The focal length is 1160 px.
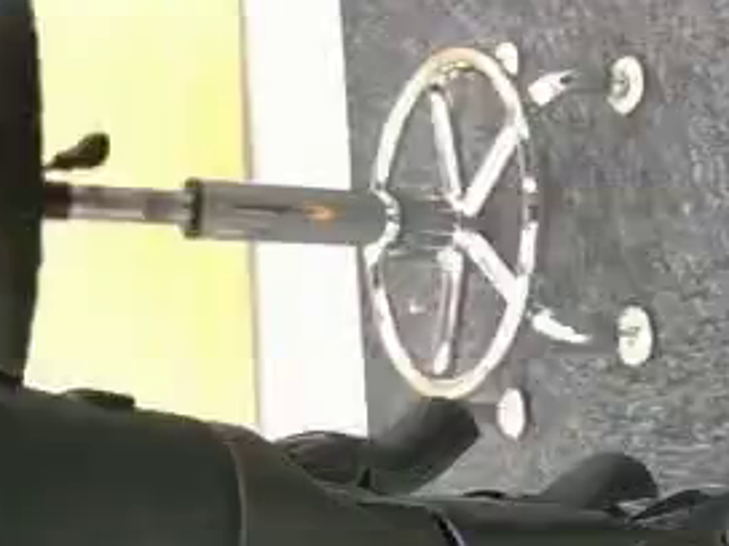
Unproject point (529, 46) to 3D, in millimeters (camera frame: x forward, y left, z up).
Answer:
(1045, -151, 205)

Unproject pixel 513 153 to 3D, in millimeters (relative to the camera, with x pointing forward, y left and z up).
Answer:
(1021, -133, 105)

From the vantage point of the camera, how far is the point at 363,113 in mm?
1342

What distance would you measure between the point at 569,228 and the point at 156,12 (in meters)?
0.637

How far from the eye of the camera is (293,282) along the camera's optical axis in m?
1.373

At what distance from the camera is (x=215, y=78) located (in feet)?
4.656

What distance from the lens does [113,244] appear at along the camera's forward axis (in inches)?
51.94

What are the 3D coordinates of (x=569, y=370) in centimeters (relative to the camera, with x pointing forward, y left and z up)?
(99.0, -17.8, -8.5)

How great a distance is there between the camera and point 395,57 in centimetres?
127.5

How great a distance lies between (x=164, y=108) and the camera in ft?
4.557

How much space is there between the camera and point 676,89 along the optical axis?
33.81 inches

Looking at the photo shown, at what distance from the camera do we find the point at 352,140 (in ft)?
4.501

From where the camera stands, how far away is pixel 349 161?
1.388 m
